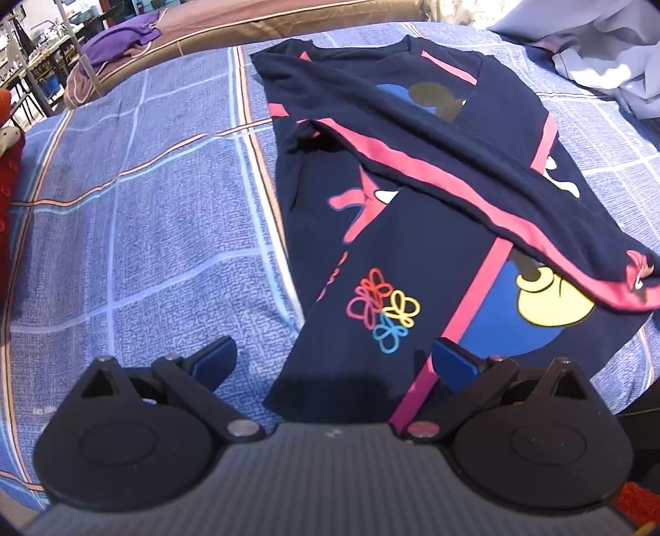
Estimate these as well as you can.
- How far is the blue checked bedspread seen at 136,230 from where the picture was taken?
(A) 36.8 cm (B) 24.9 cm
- (B) 24.9 cm
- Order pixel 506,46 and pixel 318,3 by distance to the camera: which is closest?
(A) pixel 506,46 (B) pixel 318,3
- (A) pixel 506,46
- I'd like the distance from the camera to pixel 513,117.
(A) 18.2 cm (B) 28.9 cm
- (B) 28.9 cm
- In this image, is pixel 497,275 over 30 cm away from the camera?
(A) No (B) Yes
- (A) No
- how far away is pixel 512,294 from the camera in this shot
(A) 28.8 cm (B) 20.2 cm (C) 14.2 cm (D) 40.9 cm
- (B) 20.2 cm
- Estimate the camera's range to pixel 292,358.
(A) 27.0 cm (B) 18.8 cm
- (B) 18.8 cm
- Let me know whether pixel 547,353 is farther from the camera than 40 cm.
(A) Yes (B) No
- (B) No
